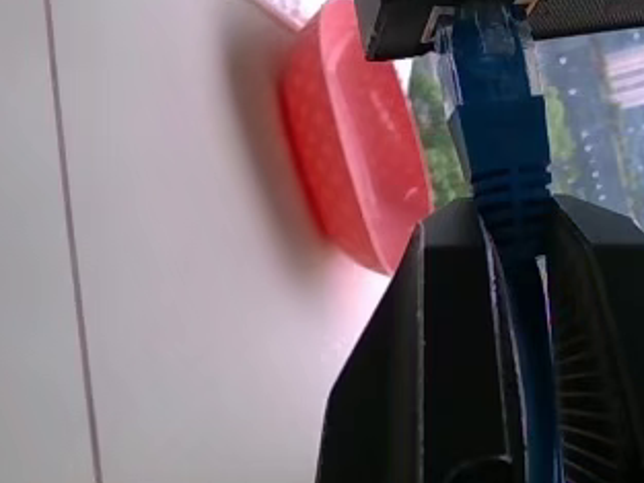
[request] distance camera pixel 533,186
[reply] 3.7 in
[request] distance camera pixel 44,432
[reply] 8.5 in
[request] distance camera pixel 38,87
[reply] 9.9 in
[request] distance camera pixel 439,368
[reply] 2.6 in
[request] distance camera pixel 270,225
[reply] 15.9 in
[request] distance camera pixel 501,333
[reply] 2.8 in
